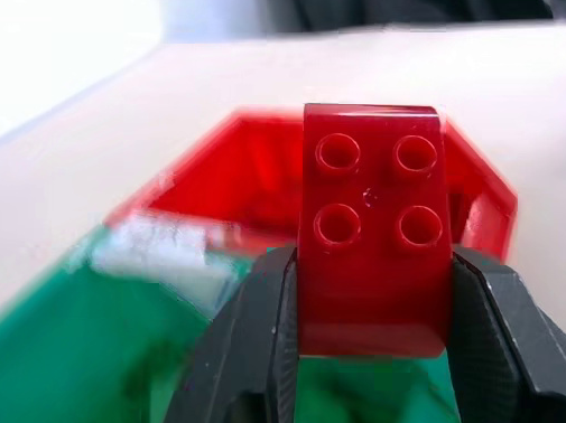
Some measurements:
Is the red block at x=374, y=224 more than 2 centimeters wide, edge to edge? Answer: yes
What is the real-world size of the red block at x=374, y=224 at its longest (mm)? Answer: I'd say 54 millimeters.
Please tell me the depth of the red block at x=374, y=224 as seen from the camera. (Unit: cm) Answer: About 9.1 centimeters.
